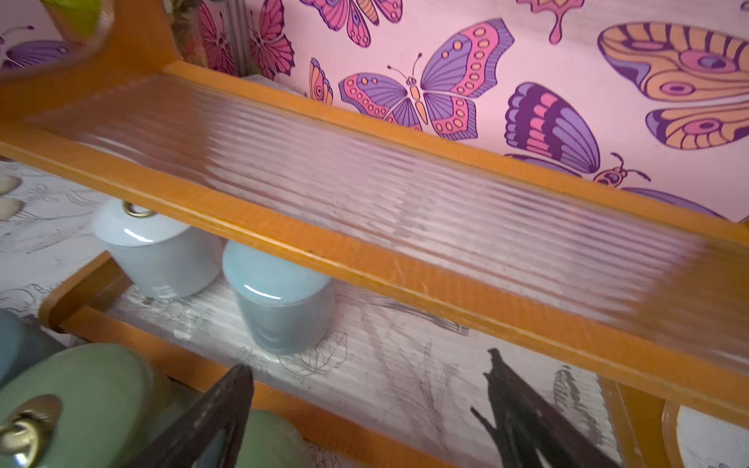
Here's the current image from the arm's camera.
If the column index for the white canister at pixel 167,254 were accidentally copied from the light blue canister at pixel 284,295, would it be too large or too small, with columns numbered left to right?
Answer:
too large
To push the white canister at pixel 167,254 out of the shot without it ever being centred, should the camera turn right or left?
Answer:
right
